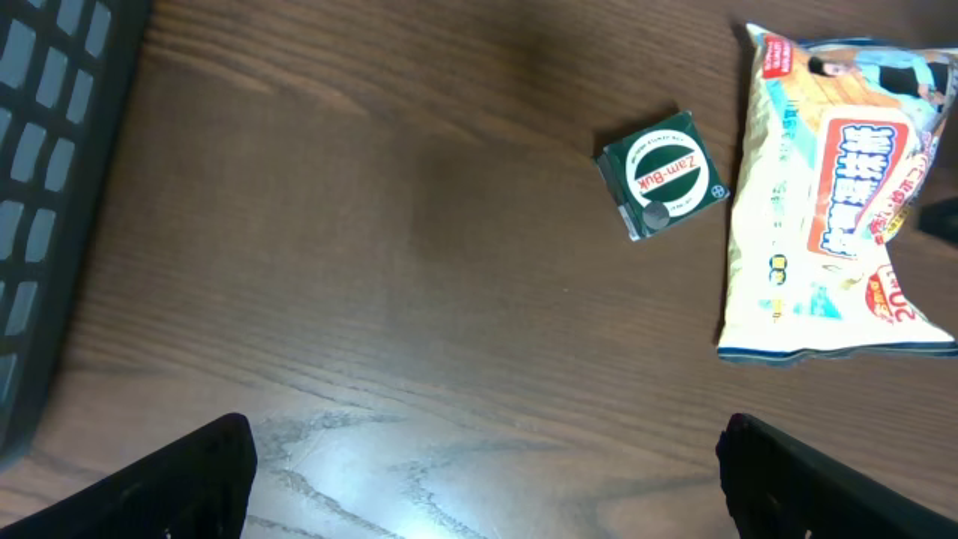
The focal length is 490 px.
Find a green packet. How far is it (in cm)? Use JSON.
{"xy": [656, 166], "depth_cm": 30.6}
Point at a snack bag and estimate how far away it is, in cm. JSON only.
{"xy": [849, 99], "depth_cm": 28.9}
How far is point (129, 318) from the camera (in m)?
0.29
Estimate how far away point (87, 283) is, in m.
0.29
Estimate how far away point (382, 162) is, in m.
0.31
